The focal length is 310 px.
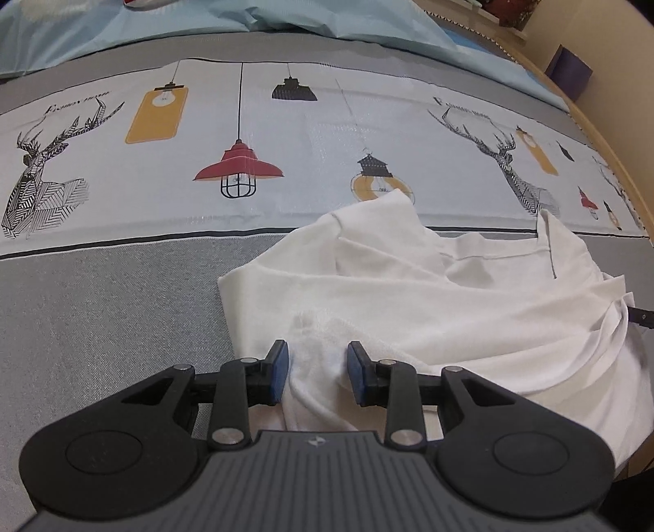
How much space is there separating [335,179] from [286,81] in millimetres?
198

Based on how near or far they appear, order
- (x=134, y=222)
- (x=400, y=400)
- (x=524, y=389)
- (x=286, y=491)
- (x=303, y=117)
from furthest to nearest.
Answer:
(x=303, y=117) > (x=134, y=222) > (x=524, y=389) > (x=400, y=400) > (x=286, y=491)

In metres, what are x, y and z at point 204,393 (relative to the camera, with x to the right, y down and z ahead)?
(-0.038, 0.038, 0.089)

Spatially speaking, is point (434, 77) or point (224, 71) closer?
point (224, 71)

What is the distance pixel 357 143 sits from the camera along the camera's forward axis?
1.016ft

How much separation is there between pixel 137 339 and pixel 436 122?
441 millimetres

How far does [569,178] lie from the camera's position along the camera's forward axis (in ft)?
1.40

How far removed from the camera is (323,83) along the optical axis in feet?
1.20

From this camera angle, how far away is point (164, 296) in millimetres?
195

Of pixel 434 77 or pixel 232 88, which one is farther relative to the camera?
pixel 434 77

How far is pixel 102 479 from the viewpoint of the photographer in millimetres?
38

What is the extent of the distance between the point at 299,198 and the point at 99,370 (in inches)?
8.26

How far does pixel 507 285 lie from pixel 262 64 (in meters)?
0.43

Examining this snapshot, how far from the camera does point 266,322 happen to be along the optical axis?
0.546 feet

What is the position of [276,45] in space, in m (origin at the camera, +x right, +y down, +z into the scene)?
(-0.075, -0.397, 0.413)

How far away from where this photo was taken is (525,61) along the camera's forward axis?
2.701 ft

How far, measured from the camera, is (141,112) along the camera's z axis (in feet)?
0.91

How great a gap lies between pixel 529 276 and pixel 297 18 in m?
0.59

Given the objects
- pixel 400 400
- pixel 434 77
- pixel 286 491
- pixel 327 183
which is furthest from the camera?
pixel 434 77

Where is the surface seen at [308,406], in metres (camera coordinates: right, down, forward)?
(-0.006, 0.066, 0.145)

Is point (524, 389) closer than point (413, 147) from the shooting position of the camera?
Yes

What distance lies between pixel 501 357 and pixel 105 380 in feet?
0.90

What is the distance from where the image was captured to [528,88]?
62.0 cm
